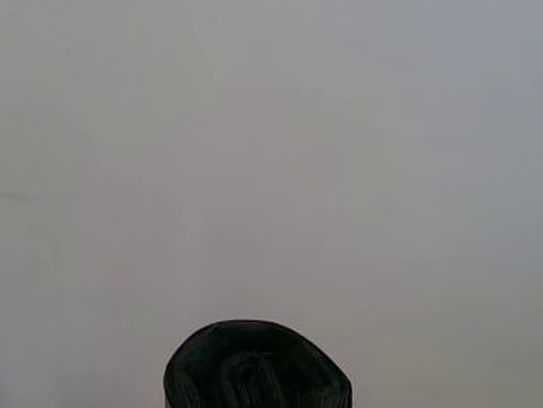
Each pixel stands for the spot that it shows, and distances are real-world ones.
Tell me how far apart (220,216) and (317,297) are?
0.095m

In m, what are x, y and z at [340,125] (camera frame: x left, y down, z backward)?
(-0.048, -0.054, -0.438)

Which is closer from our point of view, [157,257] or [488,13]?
[488,13]

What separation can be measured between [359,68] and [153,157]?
16.7cm

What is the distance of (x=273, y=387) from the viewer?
0.130 meters

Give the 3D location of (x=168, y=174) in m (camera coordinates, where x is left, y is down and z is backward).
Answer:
(0.080, -0.022, -0.471)

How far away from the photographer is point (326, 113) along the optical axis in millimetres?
440

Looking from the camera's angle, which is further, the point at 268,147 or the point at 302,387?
the point at 268,147

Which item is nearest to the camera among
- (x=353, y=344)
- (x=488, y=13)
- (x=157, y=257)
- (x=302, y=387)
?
(x=302, y=387)

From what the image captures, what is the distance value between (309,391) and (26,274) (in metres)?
0.437

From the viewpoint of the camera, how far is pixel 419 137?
16.75 inches

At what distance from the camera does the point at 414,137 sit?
426mm

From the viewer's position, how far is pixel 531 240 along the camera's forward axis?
0.412 m

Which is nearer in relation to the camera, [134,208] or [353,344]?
[353,344]

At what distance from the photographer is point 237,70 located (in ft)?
1.486

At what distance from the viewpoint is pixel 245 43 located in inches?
17.74

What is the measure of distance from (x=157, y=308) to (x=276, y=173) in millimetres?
146

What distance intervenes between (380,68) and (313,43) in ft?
0.165

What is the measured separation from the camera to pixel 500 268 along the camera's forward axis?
1.369 feet

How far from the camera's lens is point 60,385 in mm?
507

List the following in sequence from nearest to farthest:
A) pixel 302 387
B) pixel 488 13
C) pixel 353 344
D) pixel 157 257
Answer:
pixel 302 387, pixel 488 13, pixel 353 344, pixel 157 257

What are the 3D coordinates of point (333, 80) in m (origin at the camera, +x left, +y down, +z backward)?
(-0.042, -0.085, -0.437)

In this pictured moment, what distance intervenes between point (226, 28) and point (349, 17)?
0.290 feet
